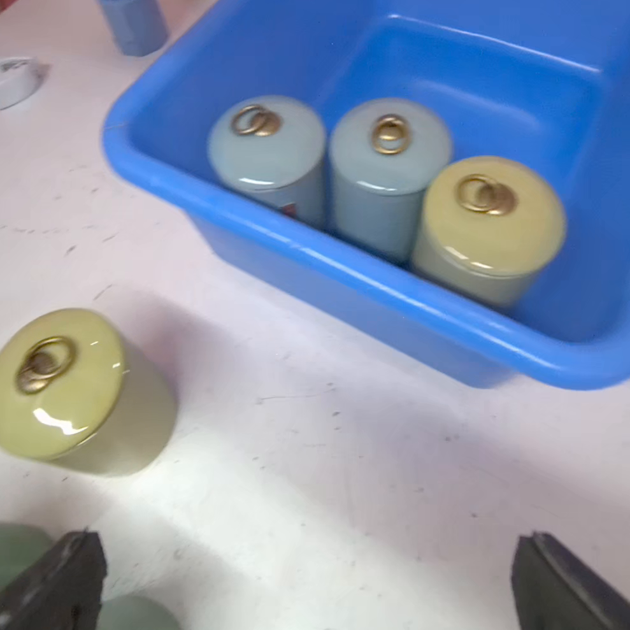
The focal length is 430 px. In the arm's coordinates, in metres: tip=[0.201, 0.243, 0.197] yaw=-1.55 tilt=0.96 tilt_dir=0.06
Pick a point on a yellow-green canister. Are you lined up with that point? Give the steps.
Yellow-green canister: pixel (57, 384)
Where the gripper would land if lowered straight down: (337, 563)
Gap right in the picture ≈ -0.138 m
Gap up in the picture ≈ 0.074 m
Picture right, in the arm's axes = (cos(yaw), sin(yaw)) = (cos(-1.55), sin(-1.55)) = (0.021, -1.000)
Picture up, in the arm's axes = (-sin(yaw), cos(yaw)) = (1.000, 0.021)
Move = gap right * picture right + gap up * picture up = -0.138 * (0.021, -1.000) + 0.074 * (1.000, 0.021) = (0.071, 0.140) m
Target = tip + move = (0.201, 0.243) + (0.071, 0.140) = (0.272, 0.383) m
Distance to move = sqrt(0.071^2 + 0.140^2) = 0.157 m
Lined up (within 0.02 m)? 0.157 >= 0.02, so no
